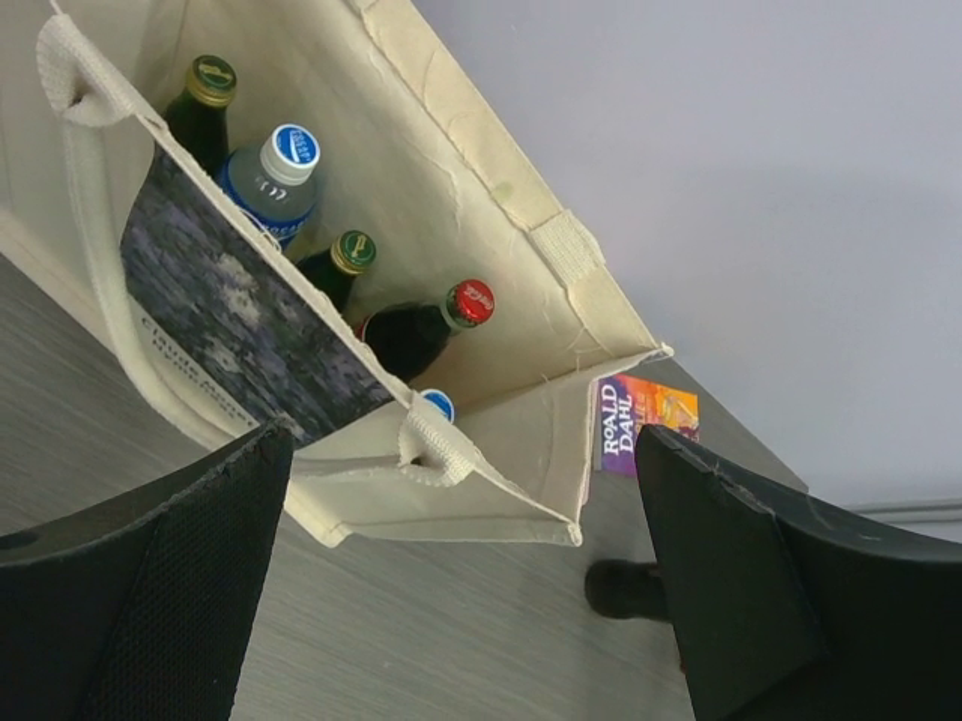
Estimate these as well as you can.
- Measuring sideways from the blue-capped bottle located at column 268, row 179, which edge of the frame, right or left, could a ruler reach only in the longest distance?
- right
- Copying the photo's arrangement of the green-capped bottle located at column 196, row 116 and the red cap located at column 472, row 299 onto a shelf, which side would the green-capped bottle located at column 196, row 116 occupy, left or right?
- left
- Which side edge of the image, left or right, would the blue-capped bottle located at column 268, row 179 reach first if pushed sideways along the shortest route out?
- left
- Which horizontal direction in the camera image points from the green-capped bottle located at column 196, row 116 toward the cola bottle located at column 409, row 334: right or left?
- right
- Want the bag located at column 114, row 221 farther from the image centre? Push it from which side, left or right?
- right
